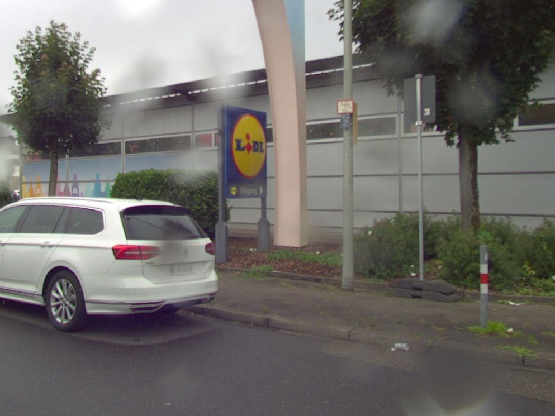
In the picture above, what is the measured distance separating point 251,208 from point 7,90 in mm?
8588

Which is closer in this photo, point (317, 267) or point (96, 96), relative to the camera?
point (317, 267)

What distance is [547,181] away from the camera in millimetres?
14606

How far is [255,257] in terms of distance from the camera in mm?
11213

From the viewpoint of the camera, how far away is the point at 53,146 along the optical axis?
1613 cm

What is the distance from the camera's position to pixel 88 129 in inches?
651

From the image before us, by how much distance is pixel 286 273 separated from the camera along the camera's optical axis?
962 cm

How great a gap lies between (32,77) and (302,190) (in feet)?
29.2

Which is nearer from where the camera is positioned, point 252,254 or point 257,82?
point 252,254

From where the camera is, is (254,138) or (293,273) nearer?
(293,273)

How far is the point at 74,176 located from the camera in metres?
23.7

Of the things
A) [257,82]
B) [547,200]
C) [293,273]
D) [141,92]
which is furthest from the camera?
[141,92]

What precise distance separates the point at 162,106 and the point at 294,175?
985 cm

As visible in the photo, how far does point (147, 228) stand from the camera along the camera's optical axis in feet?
18.7

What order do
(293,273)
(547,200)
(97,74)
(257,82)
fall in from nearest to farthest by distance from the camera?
(293,273), (547,200), (97,74), (257,82)

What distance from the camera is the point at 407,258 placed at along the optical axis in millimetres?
9089

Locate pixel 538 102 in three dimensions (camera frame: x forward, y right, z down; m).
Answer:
(10.11, 4.21, -1.72)

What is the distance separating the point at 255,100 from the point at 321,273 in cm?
1030

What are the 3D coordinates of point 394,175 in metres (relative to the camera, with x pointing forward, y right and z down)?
(16.45, 3.18, -0.89)

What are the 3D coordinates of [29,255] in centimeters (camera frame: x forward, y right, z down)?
(614, -288, 55)

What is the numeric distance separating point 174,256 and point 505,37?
628 cm

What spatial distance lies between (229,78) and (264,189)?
23.0 ft

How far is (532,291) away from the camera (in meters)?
8.13
